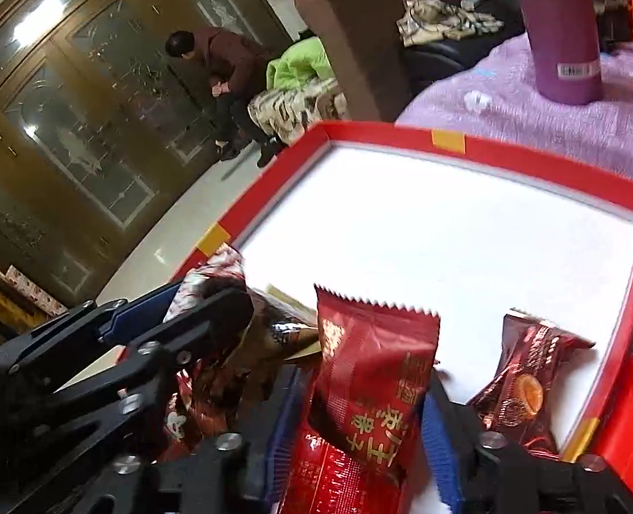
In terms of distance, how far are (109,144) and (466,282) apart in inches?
115.63

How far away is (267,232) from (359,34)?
1090 millimetres

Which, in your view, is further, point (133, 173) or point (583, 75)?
point (133, 173)

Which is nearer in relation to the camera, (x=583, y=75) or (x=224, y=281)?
(x=224, y=281)

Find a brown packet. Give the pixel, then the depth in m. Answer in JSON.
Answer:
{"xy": [522, 394], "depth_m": 0.101}

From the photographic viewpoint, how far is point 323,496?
0.117 m

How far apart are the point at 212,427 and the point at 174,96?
2970 millimetres

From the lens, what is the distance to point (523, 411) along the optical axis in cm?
9.8

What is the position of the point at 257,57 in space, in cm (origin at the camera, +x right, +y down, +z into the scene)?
(-41.3, -130.1, 199.4)

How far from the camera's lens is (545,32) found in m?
0.181

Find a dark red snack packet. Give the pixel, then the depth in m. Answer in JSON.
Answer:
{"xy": [363, 428], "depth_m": 0.100}

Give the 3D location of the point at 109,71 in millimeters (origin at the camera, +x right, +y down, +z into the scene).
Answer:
(-1647, -1459, 2101)

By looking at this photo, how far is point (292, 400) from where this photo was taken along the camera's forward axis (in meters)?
0.095

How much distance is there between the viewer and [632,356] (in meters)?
0.094

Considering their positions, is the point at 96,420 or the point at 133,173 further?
the point at 133,173

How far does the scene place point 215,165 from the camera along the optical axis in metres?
2.829

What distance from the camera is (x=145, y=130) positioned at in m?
2.480

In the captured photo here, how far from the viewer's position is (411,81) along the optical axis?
3.907 feet

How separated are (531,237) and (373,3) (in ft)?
3.978
